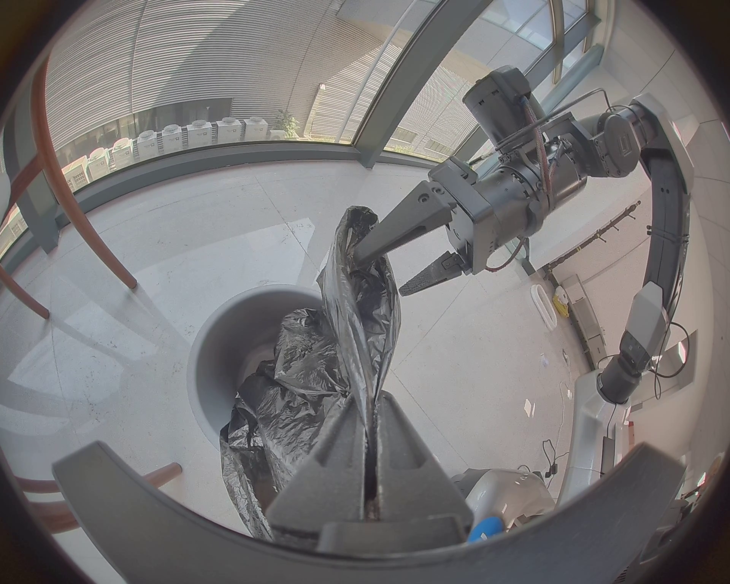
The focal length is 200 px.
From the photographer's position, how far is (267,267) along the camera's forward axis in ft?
1.735

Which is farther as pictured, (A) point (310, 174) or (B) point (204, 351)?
(A) point (310, 174)

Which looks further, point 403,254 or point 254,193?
point 403,254

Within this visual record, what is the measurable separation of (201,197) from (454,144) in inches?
83.91

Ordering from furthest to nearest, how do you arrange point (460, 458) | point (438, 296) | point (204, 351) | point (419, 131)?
point (419, 131) > point (438, 296) > point (460, 458) > point (204, 351)

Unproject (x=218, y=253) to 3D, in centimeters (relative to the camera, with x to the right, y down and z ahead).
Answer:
(-40.7, -11.0, 47.4)

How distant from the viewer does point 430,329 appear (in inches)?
27.54

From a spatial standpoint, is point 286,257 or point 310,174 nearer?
point 286,257

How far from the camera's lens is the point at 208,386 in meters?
0.176

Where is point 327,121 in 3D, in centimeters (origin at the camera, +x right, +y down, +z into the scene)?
(-18.1, -83.0, 77.1)

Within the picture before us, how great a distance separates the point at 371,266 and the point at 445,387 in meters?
0.647

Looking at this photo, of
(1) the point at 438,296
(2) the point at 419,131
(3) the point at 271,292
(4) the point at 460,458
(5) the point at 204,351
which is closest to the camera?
(5) the point at 204,351

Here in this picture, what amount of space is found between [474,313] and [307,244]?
0.793 metres

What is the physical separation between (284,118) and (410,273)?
861 mm

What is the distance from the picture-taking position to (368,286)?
0.111m

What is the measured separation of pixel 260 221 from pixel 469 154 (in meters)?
2.153

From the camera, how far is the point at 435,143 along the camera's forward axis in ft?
4.689

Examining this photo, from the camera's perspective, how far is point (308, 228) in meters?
0.668

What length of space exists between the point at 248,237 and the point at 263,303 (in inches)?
16.26

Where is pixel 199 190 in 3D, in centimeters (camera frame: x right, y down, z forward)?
(-58.1, -35.9, 52.2)

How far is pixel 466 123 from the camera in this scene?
135.0 cm

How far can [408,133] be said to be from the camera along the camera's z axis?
3.828 feet

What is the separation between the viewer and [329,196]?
80.7 centimetres
